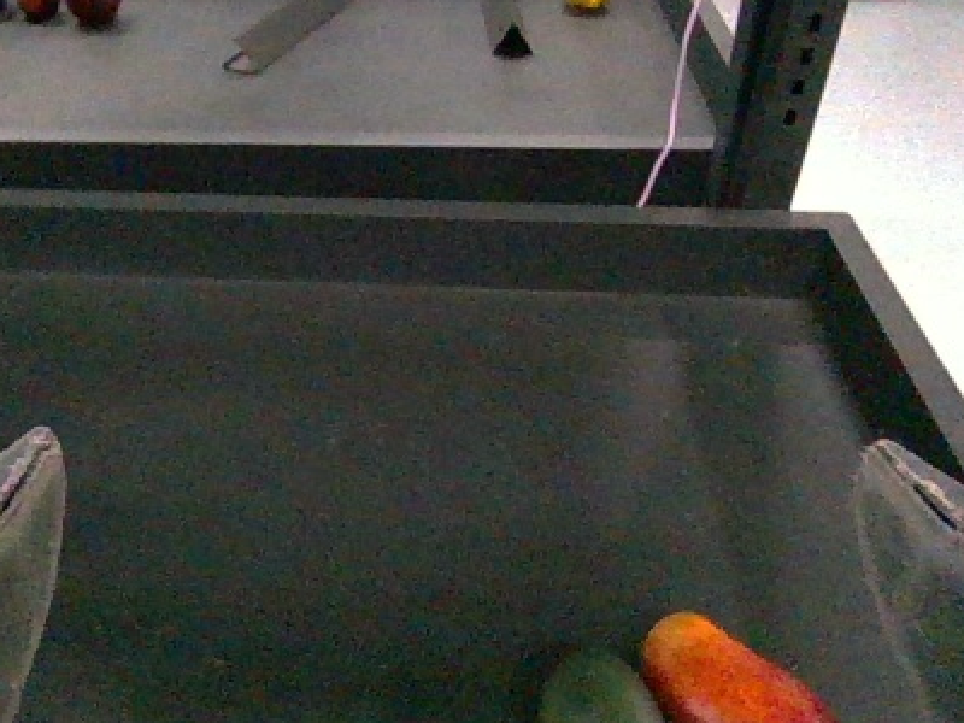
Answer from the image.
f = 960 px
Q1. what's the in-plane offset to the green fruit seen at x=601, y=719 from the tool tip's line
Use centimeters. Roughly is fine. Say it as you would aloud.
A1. Nine centimetres to the right, thirty-four centimetres down

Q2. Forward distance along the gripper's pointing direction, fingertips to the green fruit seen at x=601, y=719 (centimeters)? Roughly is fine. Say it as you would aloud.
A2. Twenty centimetres

